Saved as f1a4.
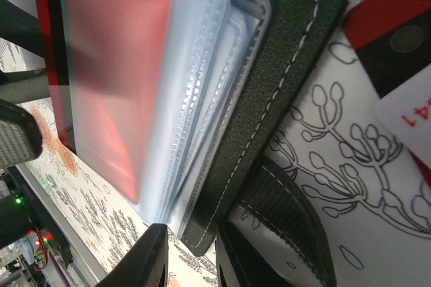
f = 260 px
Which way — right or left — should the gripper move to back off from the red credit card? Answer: left
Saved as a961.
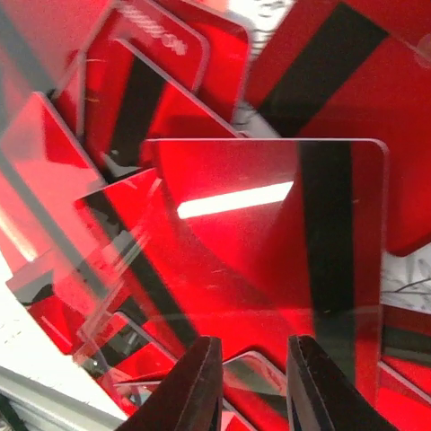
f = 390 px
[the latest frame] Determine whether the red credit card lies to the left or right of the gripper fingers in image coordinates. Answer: left
